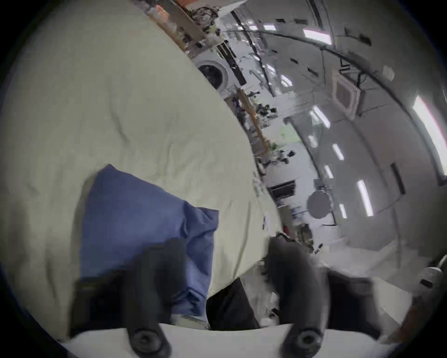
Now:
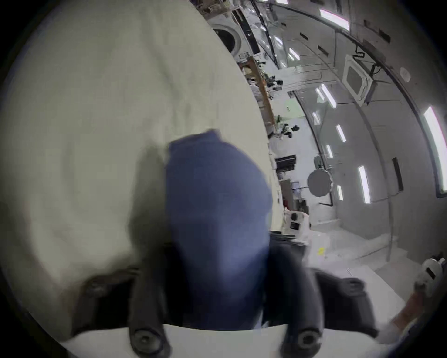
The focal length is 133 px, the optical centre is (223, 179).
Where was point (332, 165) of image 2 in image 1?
[332, 185]
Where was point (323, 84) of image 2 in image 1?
[316, 106]
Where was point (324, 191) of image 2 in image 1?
[325, 212]
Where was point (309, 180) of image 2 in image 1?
[308, 203]
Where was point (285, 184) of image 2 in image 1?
[283, 210]
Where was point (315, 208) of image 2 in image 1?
[318, 231]
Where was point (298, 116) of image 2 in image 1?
[294, 141]
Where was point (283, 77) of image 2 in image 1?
[278, 105]
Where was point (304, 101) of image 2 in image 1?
[300, 126]
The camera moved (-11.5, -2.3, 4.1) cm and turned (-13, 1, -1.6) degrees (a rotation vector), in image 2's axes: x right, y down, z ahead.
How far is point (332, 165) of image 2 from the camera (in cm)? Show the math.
Match in image 1: (332, 185)
Lens distortion: too large to triangulate
Depth ≈ 523.6 cm
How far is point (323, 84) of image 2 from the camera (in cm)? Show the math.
Match in image 1: (316, 106)
Lens distortion: too large to triangulate
Depth ≈ 345.1 cm
